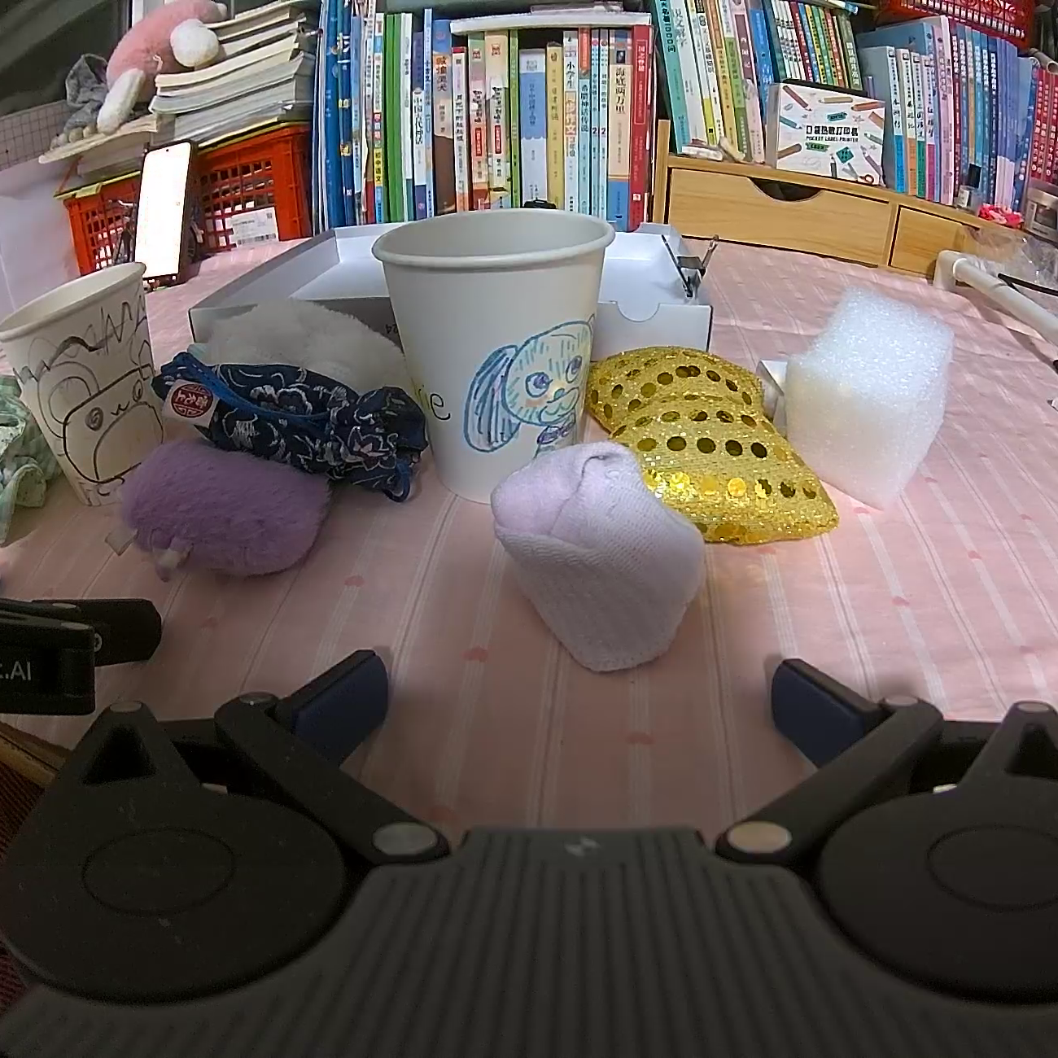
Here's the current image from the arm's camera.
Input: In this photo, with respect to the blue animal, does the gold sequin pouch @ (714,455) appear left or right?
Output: Right.
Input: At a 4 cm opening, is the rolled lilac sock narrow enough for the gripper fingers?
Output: No.
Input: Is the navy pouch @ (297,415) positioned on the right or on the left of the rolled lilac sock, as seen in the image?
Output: Left.
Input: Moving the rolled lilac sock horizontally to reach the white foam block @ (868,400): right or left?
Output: Right.
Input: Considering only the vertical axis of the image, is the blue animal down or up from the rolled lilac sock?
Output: Up.
